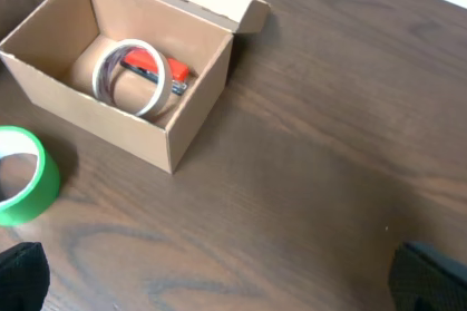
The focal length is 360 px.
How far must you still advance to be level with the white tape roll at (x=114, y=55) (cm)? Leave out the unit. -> 34.9
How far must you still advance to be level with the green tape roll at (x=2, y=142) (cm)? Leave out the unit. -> 26.2
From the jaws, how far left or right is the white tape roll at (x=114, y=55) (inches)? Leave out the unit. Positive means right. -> -4.8
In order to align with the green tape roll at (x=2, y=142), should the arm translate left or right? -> left
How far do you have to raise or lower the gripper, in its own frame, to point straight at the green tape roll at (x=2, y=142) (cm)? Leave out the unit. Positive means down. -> 8.8
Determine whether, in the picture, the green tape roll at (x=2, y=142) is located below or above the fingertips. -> above
